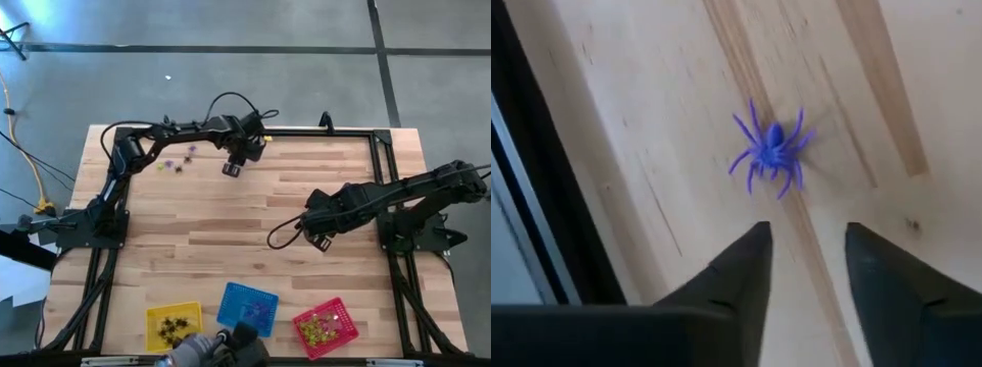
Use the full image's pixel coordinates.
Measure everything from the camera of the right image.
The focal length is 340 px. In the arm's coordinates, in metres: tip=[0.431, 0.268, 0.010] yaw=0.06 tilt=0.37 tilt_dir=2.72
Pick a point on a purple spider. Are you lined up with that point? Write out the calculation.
Purple spider: at (770, 150)
Going straight down, the gripper lands at: (820, 229)
Gap right in the image: about -0.016 m
Gap up in the image: about 0.027 m
Image right, in the arm's axes = (cos(yaw), sin(yaw)) = (cos(0.06), sin(0.06)) = (0.998, 0.060)
Image up, in the arm's axes = (-sin(yaw), cos(yaw)) = (-0.060, 0.998)
Move = gap right * image right + gap up * image up = -0.016 * (0.998, 0.060) + 0.027 * (-0.060, 0.998) = (-0.018, 0.026) m
Target = tip + move = (0.431, 0.268) + (-0.018, 0.026) = (0.413, 0.294) m
Length of the move = sqrt((-0.018)^2 + 0.026^2) = 0.032 m
Lined up (within 0.02 m)? 0.032 >= 0.02, so no
